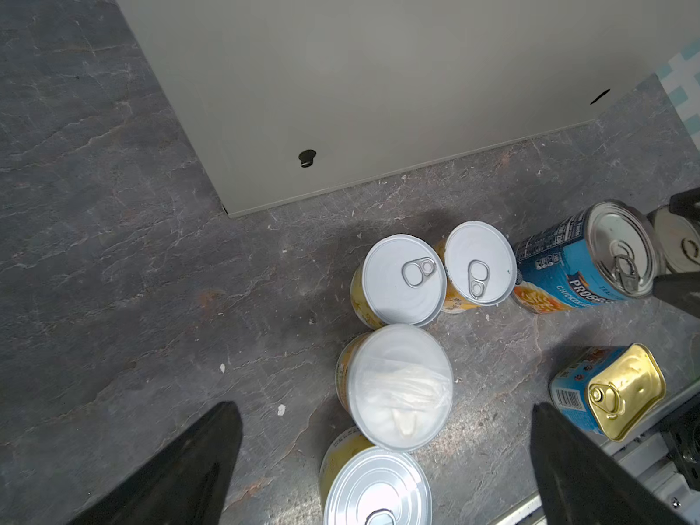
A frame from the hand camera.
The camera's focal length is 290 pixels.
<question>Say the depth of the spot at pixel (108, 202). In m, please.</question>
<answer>That's 0.281 m.</answer>
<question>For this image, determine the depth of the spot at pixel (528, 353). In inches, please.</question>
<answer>It's roughly 12.2 in from the lens.</answer>
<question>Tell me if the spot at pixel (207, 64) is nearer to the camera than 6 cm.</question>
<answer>Nope.</answer>
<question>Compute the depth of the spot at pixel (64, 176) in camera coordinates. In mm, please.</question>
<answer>I'd say 281 mm.</answer>
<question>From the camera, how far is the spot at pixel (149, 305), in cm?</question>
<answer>I'd say 26.7 cm.</answer>
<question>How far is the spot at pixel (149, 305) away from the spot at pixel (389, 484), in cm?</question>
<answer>~23.1 cm</answer>
